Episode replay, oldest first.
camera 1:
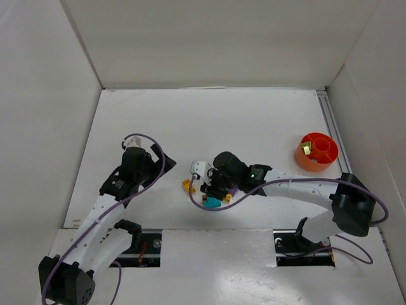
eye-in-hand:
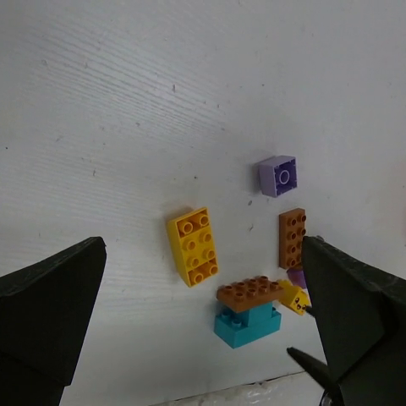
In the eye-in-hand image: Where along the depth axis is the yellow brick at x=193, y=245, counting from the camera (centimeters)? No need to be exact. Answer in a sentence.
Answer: The range from the camera to the yellow brick at x=193, y=245 is 27 centimetres.
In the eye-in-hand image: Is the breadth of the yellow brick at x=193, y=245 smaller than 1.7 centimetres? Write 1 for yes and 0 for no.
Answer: 0
